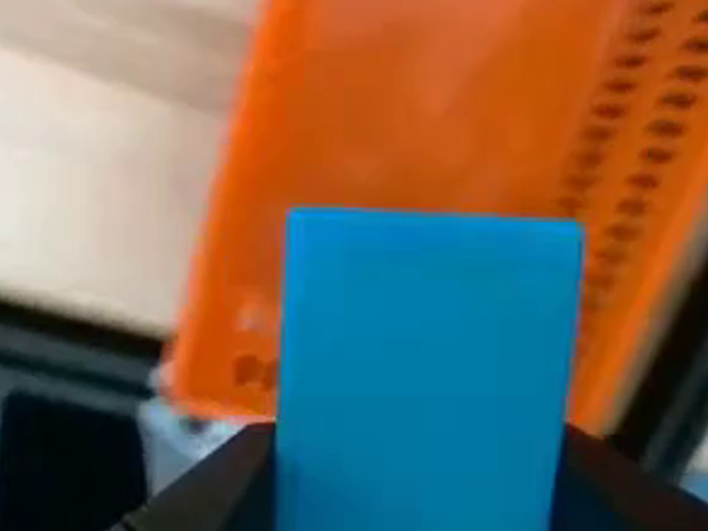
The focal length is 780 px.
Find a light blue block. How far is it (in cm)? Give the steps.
Pixel: (431, 295)
Opposite edges: (276, 449), (556, 464)
Span in pixels = √((556 - 276)² + (464 - 449)²) = 280 px
Actual span ≈ 3.2 cm
Depth = focal length × actual span / span in pixels = 780 × 3.2 / 280 = 8.9 cm
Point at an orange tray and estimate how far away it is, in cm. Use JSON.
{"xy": [518, 39], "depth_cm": 22.0}
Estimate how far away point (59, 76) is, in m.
0.209
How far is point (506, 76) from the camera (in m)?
0.224
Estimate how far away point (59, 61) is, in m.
0.207
